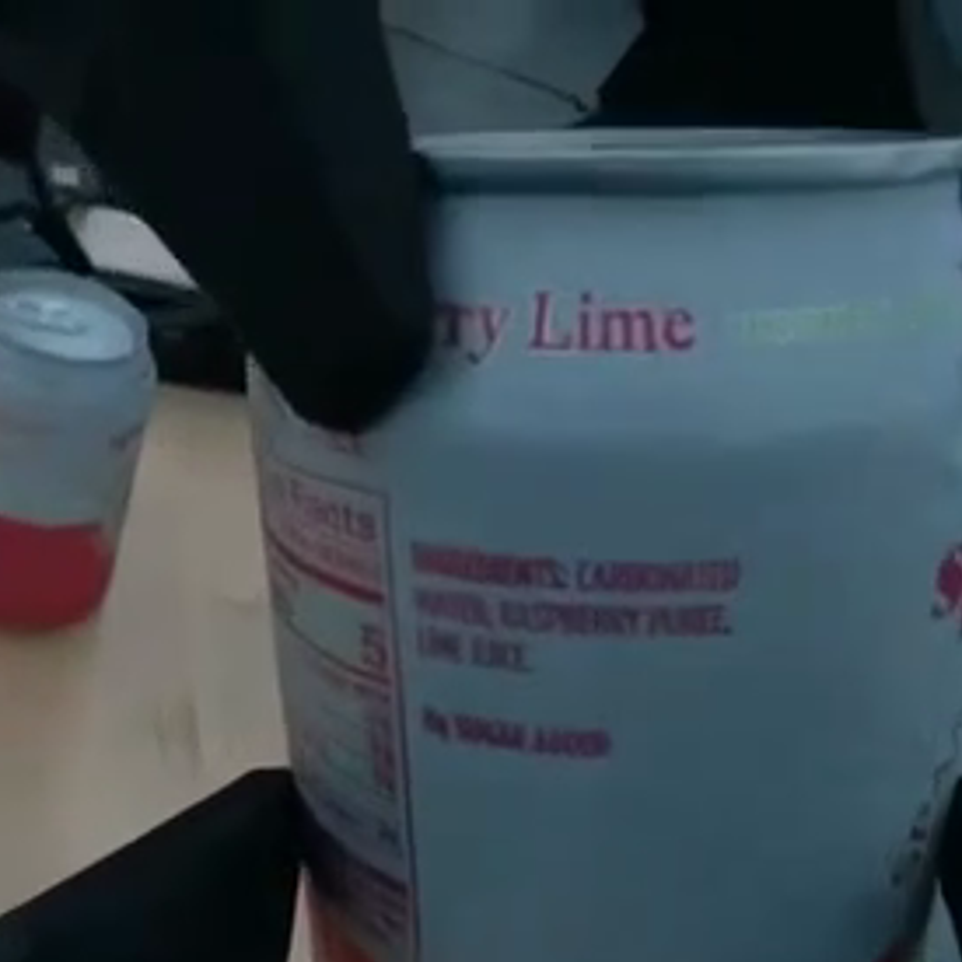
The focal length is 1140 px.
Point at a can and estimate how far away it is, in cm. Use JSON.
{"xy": [50, 365], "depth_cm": 36.6}
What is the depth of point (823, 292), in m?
0.078
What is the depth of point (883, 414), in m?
0.078
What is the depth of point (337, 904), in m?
0.107
